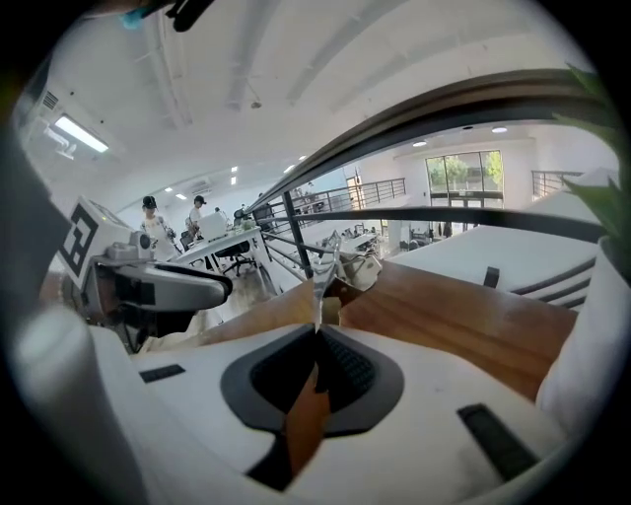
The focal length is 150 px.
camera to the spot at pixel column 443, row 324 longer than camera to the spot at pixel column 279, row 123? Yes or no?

No.

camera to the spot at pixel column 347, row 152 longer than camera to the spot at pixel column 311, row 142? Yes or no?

No.

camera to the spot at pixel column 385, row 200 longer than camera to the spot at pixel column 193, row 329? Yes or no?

Yes.

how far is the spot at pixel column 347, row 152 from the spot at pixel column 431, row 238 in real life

The direct distance between the spot at pixel column 431, row 238 and the spot at pixel column 347, row 152 works out to 7.81 m.

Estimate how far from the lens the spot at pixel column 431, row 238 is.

Along the camera's viewing axis, the spot at pixel column 431, row 238 is 5.98 m out.

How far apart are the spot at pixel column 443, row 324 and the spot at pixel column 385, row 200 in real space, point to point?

Taking depth into account, the spot at pixel column 443, row 324 and the spot at pixel column 385, row 200 are 6.82 m apart.

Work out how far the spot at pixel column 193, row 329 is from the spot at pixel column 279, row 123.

The distance of the spot at pixel column 193, row 329 from the spot at pixel column 279, row 123 is about 4.72 m.

